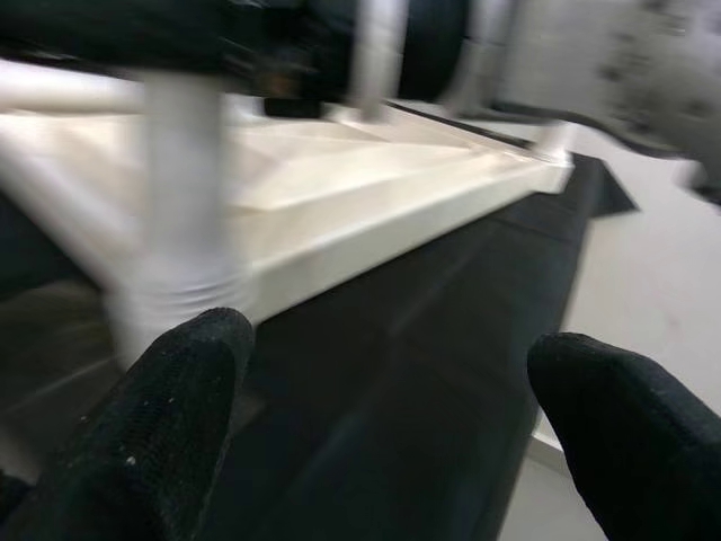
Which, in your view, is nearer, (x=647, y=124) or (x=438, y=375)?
(x=647, y=124)

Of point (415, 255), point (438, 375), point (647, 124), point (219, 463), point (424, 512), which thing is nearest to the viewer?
point (219, 463)

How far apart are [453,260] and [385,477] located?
0.654ft

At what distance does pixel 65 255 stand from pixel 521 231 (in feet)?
1.18

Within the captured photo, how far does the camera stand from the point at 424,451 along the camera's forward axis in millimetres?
200

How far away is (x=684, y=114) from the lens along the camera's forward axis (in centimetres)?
12.4

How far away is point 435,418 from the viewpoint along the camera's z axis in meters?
0.22

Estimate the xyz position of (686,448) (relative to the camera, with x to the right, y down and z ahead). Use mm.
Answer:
(44, 24, 61)

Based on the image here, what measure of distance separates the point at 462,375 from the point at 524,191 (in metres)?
0.31

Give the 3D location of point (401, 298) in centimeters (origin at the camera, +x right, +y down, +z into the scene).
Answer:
(2.5, 1.8, 29.4)

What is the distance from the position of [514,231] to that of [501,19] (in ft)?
1.04

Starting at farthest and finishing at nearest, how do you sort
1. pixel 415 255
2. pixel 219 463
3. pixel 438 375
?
pixel 415 255 → pixel 438 375 → pixel 219 463

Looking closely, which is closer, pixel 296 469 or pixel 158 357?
pixel 158 357

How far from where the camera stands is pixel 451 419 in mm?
218

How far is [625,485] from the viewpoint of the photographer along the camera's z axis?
71mm

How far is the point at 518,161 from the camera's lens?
504 mm

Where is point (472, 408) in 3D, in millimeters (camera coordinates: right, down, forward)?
(55, 69, 227)

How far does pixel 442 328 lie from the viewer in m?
0.28

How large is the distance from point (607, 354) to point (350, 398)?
15.3 centimetres

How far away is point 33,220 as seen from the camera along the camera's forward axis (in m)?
0.28

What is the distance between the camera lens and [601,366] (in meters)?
0.08

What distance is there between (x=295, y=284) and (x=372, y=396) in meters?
0.08

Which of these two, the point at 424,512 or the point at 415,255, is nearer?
the point at 424,512
